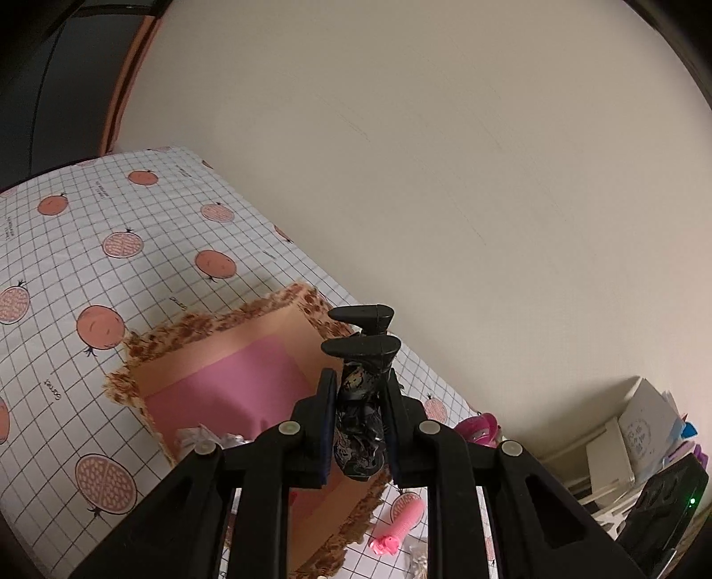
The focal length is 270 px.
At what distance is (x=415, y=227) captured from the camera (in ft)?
1.565

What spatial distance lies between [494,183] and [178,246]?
53.9cm

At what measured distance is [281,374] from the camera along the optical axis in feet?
1.136

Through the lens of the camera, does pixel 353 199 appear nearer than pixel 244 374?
No

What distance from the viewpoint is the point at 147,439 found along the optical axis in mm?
192

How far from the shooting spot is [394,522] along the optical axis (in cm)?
27.8

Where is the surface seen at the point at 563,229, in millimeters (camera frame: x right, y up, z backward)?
(377, 138, -370)

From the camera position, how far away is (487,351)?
51.7 centimetres

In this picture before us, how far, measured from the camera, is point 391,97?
1.266 ft

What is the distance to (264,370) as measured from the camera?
0.337 meters

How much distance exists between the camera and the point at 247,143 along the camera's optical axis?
20.35 inches

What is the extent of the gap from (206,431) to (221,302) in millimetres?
206

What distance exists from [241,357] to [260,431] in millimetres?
98

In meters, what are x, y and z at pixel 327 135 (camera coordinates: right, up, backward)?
(-0.052, 0.335, -0.458)

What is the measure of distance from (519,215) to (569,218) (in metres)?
0.105

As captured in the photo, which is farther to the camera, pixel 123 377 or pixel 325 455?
pixel 123 377

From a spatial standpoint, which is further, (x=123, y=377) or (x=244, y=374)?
(x=244, y=374)

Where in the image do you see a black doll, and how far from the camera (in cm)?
(361, 392), 10.6 cm
